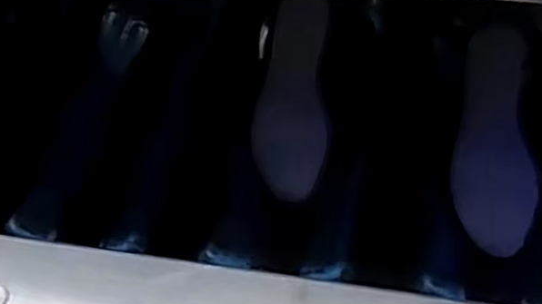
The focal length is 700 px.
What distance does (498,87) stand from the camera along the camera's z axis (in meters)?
0.672

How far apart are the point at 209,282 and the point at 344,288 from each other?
109 mm

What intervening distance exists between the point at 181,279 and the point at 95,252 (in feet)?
0.266

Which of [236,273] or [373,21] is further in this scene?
[373,21]

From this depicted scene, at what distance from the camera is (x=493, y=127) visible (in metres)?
0.662

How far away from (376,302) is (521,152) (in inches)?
8.10

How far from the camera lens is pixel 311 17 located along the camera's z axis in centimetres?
72.0

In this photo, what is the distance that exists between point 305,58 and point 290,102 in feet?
0.162

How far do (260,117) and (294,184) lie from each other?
7.8 cm

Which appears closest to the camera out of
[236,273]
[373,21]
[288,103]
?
[236,273]

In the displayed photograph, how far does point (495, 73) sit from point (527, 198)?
123 mm

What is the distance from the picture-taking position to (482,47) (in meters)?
0.683

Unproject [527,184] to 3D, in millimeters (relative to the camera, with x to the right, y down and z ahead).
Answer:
(234, 29, 647)

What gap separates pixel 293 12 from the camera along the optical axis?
0.725 meters

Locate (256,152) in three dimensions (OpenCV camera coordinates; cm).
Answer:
(-1.4, -0.1, 70.7)

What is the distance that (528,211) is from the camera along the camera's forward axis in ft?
2.113

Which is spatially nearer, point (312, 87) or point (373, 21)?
point (312, 87)

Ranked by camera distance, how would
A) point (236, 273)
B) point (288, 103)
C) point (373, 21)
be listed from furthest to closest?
point (373, 21)
point (288, 103)
point (236, 273)

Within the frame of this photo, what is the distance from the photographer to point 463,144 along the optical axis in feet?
2.181

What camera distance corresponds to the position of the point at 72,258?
0.601 m

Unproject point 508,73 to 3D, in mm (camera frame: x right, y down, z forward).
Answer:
(229, -76, 676)

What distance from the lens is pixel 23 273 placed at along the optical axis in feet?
1.954
